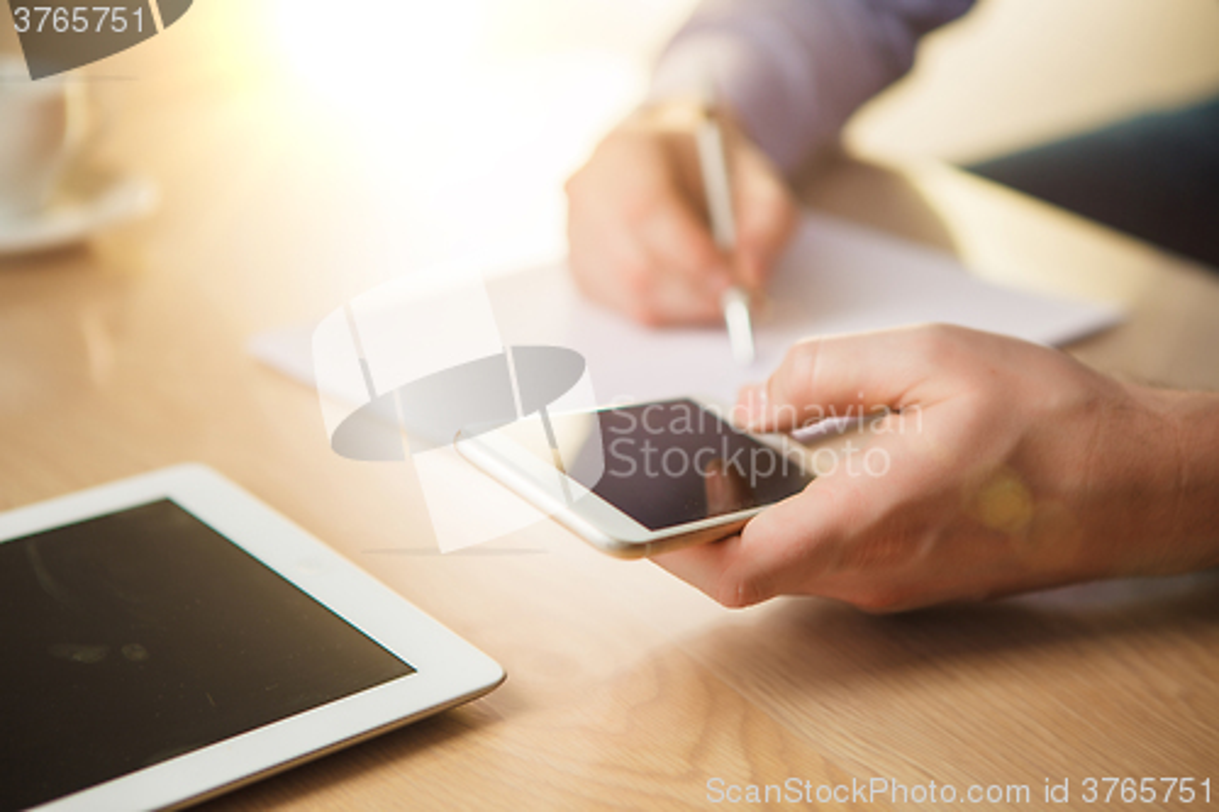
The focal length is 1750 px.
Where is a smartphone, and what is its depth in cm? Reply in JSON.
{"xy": [642, 471], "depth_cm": 51.5}
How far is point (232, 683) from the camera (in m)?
0.469
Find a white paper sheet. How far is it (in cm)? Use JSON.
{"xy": [696, 362], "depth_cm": 69.3}
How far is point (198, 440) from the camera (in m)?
0.635
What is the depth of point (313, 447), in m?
0.631
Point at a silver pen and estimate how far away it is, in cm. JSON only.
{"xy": [725, 227], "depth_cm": 79.2}
